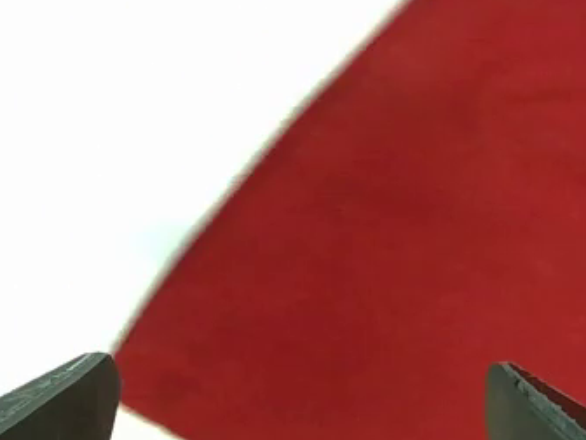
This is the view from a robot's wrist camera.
please estimate depth for the point at <218, 88>
Measure in millimeters. 231
I want the one farther from the camera, the point at <23, 421> or the point at <351, 84>. point at <351, 84>
How far off is the point at <250, 124> from whoever took this picture? Measure in millimeters. 235
How far would I have to move to get from the point at <463, 140> to the point at <218, 88> in a straight line? Measure in millimeters. 86
I'd like the distance from the camera to the point at <538, 292>. Measure in millimeters. 256
How far is it from the point at <250, 124> over to the point at <23, 421>? Measure in millimeters. 147
